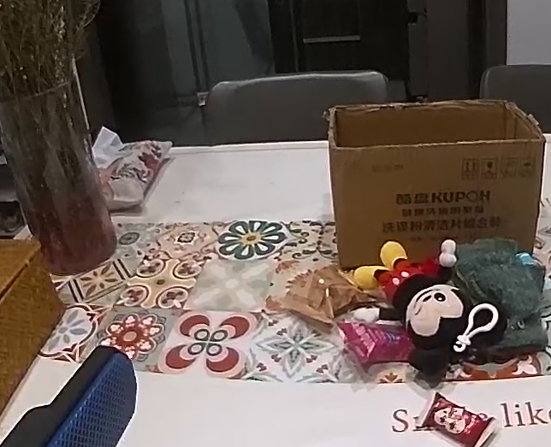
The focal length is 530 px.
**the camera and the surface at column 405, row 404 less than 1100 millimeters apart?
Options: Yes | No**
Yes

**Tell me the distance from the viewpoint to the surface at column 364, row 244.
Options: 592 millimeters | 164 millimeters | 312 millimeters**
592 millimeters

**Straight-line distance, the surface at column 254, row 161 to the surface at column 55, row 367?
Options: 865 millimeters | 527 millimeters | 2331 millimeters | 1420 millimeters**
527 millimeters

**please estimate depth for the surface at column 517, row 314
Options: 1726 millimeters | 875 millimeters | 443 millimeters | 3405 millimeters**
443 millimeters

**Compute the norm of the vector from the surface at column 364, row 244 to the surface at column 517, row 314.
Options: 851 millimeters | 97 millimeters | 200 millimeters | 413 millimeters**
200 millimeters

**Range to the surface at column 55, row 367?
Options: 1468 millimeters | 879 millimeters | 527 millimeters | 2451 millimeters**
527 millimeters

